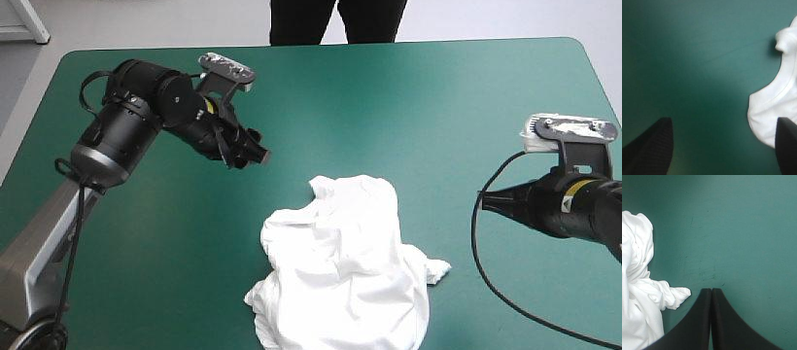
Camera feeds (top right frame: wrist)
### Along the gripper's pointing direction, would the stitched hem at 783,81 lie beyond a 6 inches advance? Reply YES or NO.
YES

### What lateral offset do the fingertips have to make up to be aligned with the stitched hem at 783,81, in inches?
3.4 inches right

